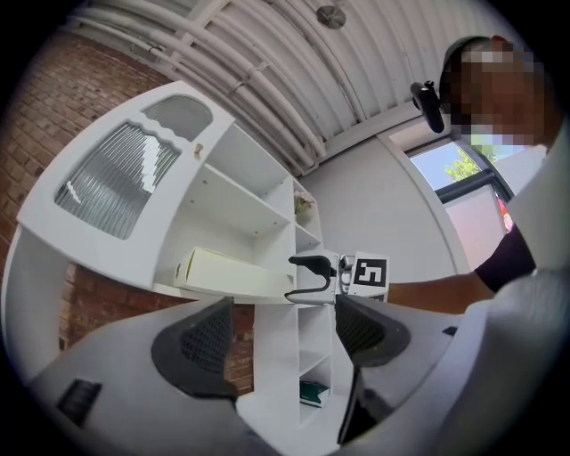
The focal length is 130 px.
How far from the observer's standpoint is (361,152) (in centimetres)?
123.8

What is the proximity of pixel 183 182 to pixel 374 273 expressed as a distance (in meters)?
0.418

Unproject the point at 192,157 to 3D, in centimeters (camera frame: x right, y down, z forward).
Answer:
(-23.6, -17.7, 28.0)

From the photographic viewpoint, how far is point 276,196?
74.2 cm

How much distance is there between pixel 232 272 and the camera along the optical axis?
0.709 ft

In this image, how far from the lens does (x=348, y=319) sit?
73 mm

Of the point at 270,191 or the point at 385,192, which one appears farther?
the point at 385,192

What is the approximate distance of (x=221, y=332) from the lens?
61 millimetres

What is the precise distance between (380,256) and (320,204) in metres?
1.155

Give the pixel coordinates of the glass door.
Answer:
(117, 183)

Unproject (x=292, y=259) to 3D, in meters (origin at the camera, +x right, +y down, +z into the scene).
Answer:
(0.015, 0.074, 0.300)

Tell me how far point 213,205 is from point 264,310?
1.534 feet

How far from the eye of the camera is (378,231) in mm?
864

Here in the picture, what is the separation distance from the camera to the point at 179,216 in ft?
1.403

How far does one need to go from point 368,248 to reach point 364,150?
1065 mm

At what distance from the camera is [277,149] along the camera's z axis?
4.024ft

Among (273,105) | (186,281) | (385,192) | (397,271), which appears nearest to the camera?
(186,281)
